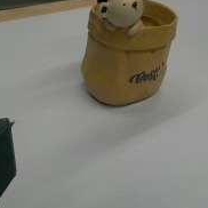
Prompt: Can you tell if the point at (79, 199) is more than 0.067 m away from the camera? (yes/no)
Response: yes

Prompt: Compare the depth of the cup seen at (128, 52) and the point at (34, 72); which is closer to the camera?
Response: the cup seen at (128, 52)

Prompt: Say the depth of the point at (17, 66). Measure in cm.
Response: approx. 28.3 cm

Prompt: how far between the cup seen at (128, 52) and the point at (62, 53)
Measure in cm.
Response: approx. 13.3 cm

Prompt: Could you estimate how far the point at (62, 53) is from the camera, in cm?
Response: approx. 31.2 cm

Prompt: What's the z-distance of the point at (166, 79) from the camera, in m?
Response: approx. 0.282 m

